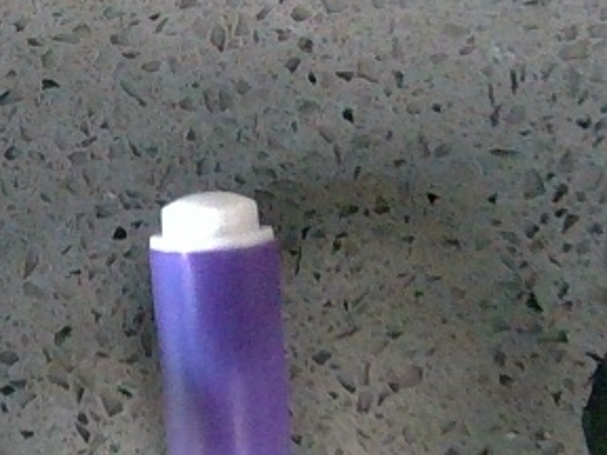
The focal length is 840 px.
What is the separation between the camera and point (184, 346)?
10.1 cm

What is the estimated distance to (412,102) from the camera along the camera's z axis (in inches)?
4.50

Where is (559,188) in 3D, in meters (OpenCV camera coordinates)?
(0.033, -0.005, 0.118)

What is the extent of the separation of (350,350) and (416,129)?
0.031 meters

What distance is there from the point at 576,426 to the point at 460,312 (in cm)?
2.2

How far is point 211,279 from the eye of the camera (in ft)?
0.327

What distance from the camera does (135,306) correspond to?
110 mm

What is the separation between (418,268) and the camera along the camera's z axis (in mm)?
116

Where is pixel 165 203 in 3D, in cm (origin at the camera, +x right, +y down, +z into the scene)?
(-1.8, -0.3, 11.0)

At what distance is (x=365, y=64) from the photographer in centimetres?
11.3

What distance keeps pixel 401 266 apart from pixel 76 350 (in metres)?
0.045

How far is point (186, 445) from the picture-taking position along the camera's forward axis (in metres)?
0.102

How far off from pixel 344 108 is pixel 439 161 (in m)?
0.014

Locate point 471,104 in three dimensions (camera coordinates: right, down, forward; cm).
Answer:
(2.2, -1.6, 11.5)

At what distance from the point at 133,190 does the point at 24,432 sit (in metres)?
0.036

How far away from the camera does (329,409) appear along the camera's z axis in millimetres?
115

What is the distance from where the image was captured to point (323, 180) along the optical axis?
11.3cm

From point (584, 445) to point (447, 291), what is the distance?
0.090 ft
